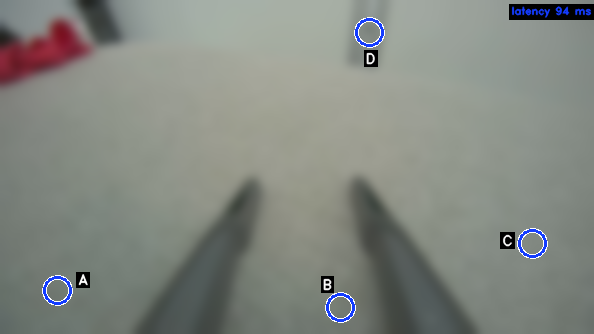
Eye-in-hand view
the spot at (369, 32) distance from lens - 52 centimeters
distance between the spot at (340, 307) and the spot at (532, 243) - 8 centimeters
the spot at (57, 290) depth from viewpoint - 8 centimeters
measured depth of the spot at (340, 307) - 7 centimeters
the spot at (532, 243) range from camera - 8 centimeters
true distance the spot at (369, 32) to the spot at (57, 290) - 62 centimeters
